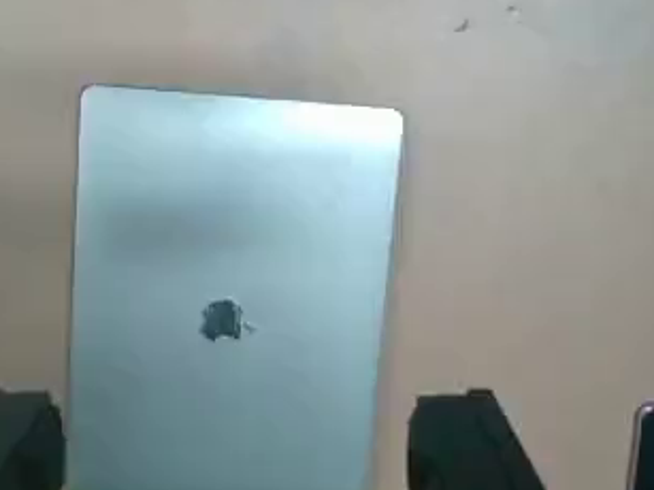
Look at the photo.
* **the point at <199, 486> → the closed silver laptop at <231, 297> length (inches):** 5.6
* **depth at the closed silver laptop at <231, 297> (inches):** 22.4
* **viewer distance to the point at <199, 486> (inches):** 23.8
